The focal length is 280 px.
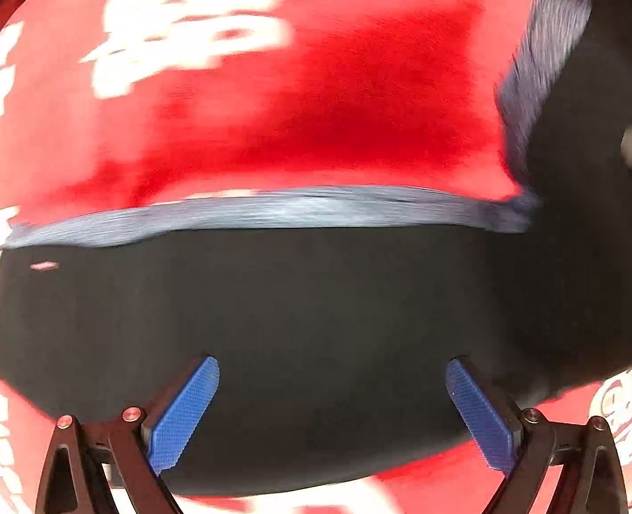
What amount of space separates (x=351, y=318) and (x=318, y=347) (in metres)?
0.03

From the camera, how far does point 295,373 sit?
14.4 cm

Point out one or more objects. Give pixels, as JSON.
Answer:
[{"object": "red blanket", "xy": [283, 106]}, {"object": "grey patterned waistband", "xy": [257, 213]}]

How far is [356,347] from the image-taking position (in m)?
0.15

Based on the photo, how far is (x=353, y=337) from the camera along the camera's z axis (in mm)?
155

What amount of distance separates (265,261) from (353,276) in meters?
0.06

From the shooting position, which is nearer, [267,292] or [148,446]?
[148,446]

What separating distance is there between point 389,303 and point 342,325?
33mm

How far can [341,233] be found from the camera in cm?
19.2

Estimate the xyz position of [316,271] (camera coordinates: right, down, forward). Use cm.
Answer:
(0.1, 1.0, 17.9)

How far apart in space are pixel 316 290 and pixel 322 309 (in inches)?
0.53

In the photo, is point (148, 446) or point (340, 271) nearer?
point (148, 446)

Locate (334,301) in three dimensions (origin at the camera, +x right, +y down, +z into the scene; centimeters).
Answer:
(1.1, 2.8, 16.8)

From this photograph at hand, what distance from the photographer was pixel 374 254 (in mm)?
183

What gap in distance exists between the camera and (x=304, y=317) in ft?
0.54

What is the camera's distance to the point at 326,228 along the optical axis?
195mm

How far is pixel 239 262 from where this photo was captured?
0.18 m
